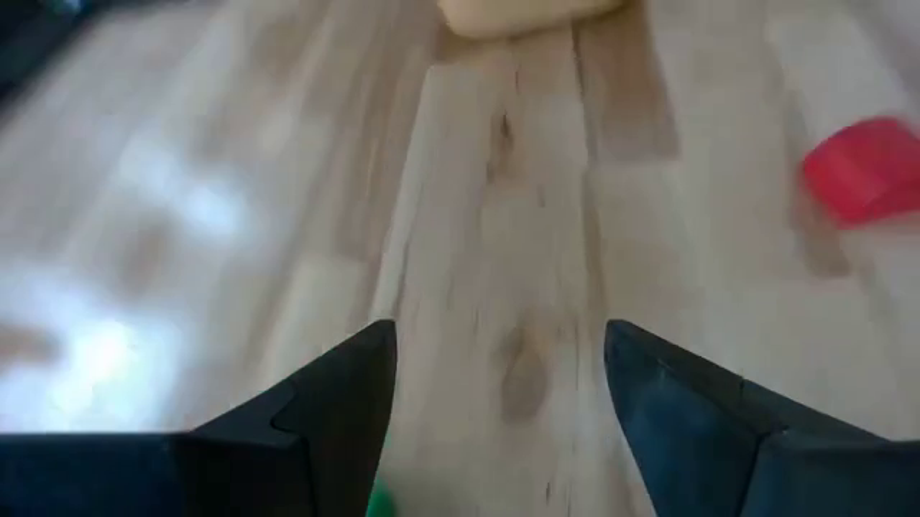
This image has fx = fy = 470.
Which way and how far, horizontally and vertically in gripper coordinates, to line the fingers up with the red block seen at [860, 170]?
right: 0.12 metres / up: 0.03 metres
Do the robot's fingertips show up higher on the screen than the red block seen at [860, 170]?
no
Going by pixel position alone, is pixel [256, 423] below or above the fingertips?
below
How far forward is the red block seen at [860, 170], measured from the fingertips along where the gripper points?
about 0.06 metres
